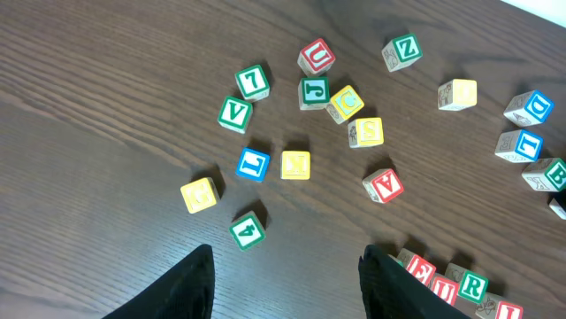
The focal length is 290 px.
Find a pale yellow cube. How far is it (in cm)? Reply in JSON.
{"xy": [347, 103], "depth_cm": 32.0}
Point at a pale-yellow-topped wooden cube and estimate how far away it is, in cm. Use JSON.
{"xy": [456, 91], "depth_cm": 33.3}
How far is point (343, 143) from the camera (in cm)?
34.8
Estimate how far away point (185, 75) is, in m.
0.338
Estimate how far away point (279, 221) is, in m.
0.337
